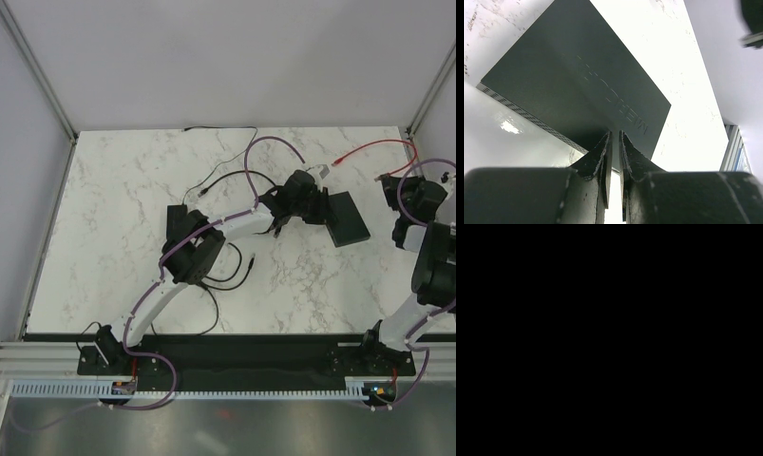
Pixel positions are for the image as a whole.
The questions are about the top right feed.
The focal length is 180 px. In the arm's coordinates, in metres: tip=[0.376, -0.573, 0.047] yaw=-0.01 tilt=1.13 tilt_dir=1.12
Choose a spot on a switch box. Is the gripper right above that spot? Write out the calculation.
Switch box: at (572, 79)
Going straight down, the gripper lands at: (591, 134)
Error right in the picture ~ -0.035 m
Error up in the picture ~ 0.041 m
Picture right, in the arm's axes = (cos(yaw), sin(yaw)) = (cos(-0.01), sin(-0.01)) = (1.000, -0.010)
Picture up, in the arm's axes = (-sin(yaw), cos(yaw)) = (0.010, 1.000)
Move = error right * picture right + error up * picture up = -0.035 * (1.000, -0.010) + 0.041 * (0.010, 1.000) = (-0.035, 0.041) m
Goal = tip + move = (0.376, -0.573) + (-0.035, 0.041) = (0.341, -0.532) m
Length of the move = sqrt((-0.035)**2 + 0.041**2) = 0.054 m
Lined up (within 0.02 m)? 0.054 >= 0.02, so no
